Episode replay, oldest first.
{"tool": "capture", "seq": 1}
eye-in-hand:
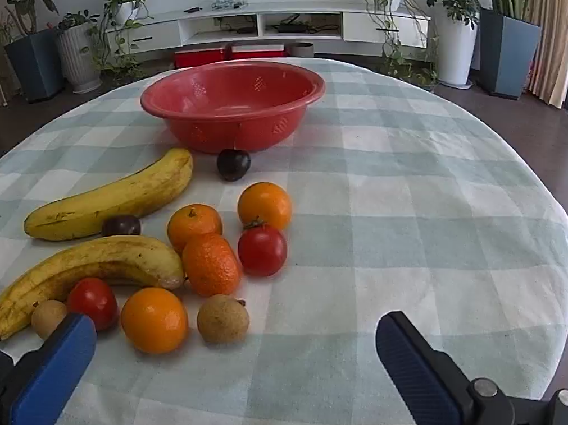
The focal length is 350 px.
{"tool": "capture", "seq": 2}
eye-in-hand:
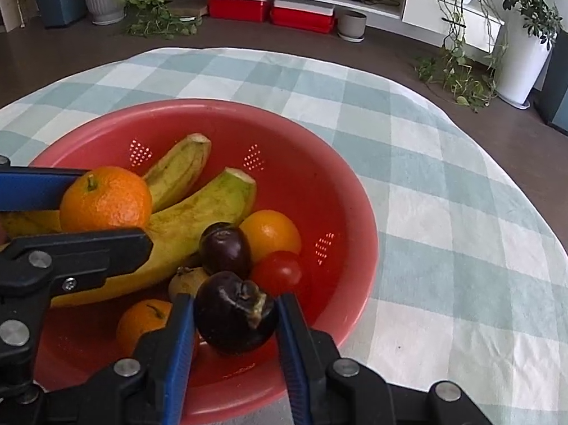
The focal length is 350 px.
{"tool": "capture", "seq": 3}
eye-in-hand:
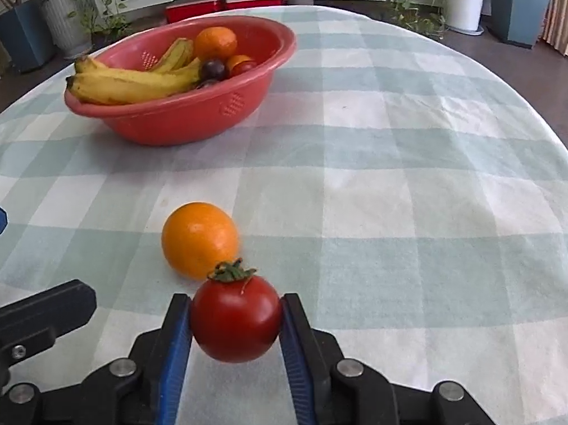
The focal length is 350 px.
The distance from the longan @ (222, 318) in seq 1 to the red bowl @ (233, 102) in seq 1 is 32.1cm.
